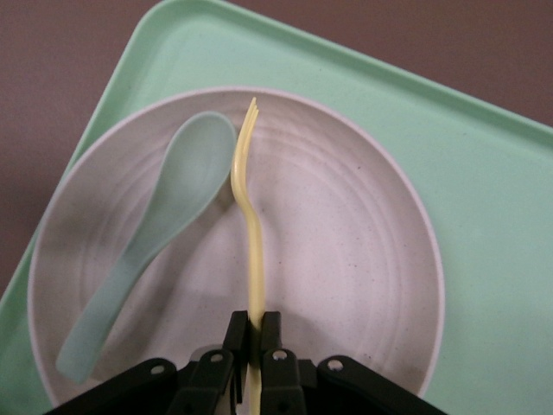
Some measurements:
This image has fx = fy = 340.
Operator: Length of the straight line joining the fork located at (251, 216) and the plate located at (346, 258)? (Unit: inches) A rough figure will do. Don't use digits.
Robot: two inches
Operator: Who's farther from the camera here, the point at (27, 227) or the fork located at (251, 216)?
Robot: the point at (27, 227)
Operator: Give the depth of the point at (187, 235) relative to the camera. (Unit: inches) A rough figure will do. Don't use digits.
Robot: seven inches
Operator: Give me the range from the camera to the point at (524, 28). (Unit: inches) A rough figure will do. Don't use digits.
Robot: seven inches
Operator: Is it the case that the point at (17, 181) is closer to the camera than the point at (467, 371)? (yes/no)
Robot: no
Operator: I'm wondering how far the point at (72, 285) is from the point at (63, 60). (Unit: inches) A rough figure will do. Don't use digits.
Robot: five inches
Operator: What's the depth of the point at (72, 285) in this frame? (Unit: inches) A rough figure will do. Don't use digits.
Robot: seven inches
